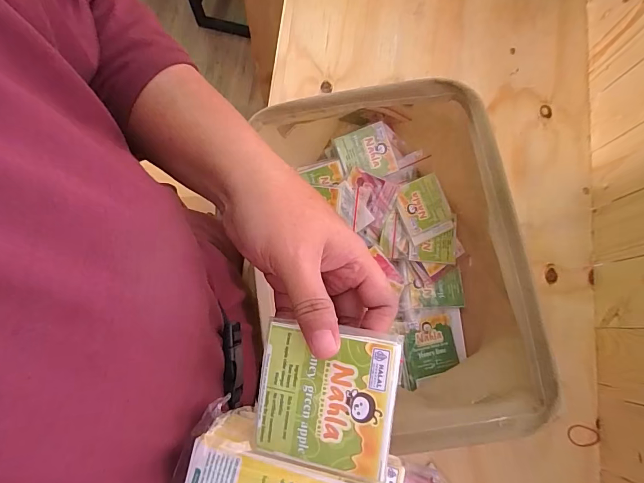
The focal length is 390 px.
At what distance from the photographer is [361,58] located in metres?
0.620

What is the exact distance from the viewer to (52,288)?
0.124m

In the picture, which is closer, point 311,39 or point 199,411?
point 199,411

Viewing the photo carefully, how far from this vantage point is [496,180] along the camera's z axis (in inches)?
15.17

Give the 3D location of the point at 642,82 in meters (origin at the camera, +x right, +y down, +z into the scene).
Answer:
(0.406, -0.202, 0.513)

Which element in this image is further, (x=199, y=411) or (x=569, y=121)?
(x=569, y=121)

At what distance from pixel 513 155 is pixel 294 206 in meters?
0.507

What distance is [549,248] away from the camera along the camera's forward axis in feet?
1.821

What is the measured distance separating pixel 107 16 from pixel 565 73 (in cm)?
64.7

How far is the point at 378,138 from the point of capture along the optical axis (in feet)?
1.620

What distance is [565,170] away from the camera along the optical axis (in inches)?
23.14

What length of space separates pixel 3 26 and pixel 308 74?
0.506 meters

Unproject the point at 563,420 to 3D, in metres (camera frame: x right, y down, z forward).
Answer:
(0.310, 0.232, 0.512)

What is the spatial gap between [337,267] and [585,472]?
517 millimetres

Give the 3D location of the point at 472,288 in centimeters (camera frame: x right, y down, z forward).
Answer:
(19.9, 6.3, 52.2)

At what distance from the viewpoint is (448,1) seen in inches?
24.87

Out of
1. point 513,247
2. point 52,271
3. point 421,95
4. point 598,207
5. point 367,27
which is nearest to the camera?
point 52,271

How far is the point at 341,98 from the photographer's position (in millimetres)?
410

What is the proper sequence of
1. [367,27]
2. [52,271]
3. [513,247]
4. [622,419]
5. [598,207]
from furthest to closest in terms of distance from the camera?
[367,27]
[598,207]
[622,419]
[513,247]
[52,271]

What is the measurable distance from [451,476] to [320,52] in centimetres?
62.5

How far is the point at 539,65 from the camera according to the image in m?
0.615

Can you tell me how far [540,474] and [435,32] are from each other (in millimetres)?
651
